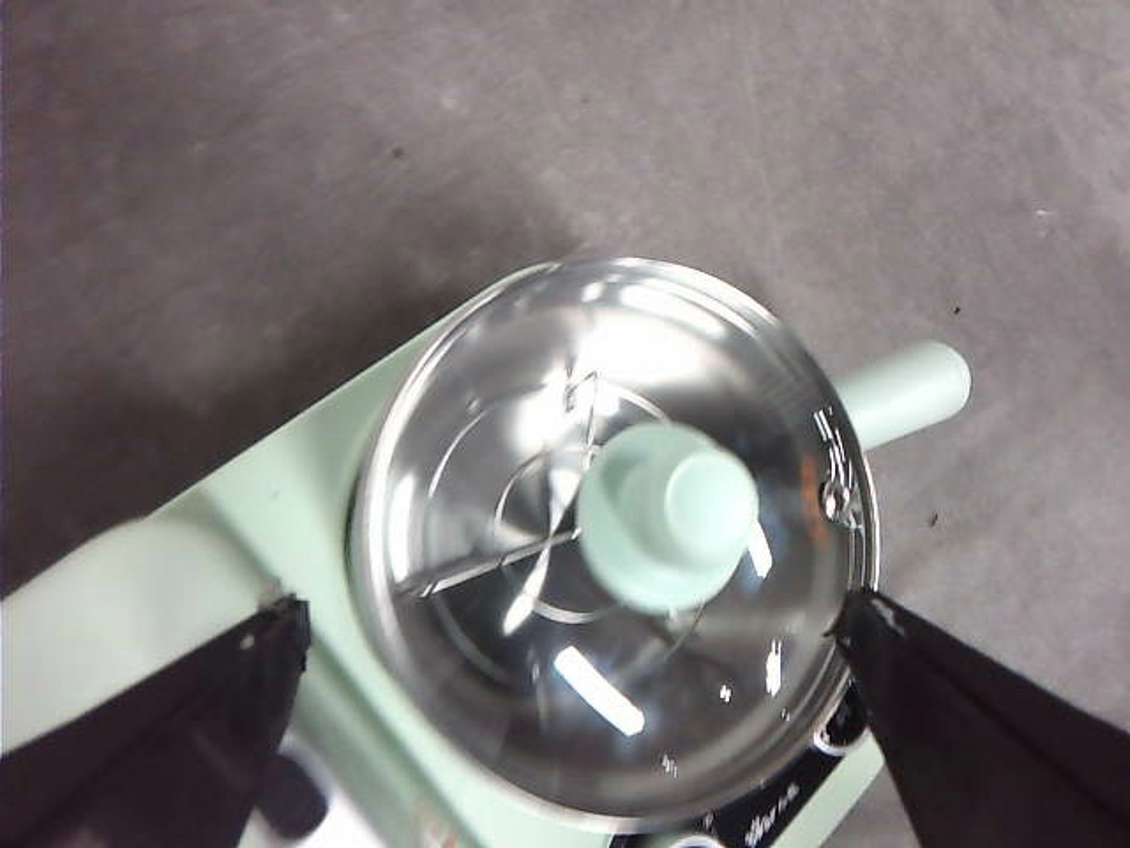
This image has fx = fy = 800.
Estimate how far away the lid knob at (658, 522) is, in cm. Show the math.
True span ≈ 4.8 cm
Opposite edges: (609, 593), (716, 441)
Span in the image = √((716 - 609)² + (593 - 441)²) = 186 px
Depth = focal length × true span / span in the image = 800 × 4.8 / 186 = 20.6 cm
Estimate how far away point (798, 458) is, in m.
0.254
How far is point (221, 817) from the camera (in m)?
0.099
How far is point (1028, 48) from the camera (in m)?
0.531
